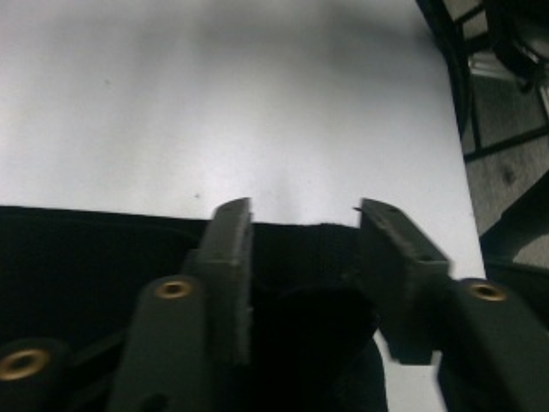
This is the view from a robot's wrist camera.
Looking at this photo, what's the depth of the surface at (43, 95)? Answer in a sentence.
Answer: The surface at (43, 95) appears at a camera distance of 6.2 in.
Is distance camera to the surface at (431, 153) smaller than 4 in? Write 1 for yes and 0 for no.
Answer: 0
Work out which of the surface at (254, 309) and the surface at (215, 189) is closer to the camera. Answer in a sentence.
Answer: The nearer to the camera, of the surface at (254, 309) and the surface at (215, 189), is the surface at (254, 309).
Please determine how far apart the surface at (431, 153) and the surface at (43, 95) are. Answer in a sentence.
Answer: A straight line from the surface at (431, 153) to the surface at (43, 95) would be 6.9 in long.
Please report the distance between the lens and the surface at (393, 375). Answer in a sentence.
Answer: Relative to the camera, the surface at (393, 375) sits at a depth of 5.0 in.
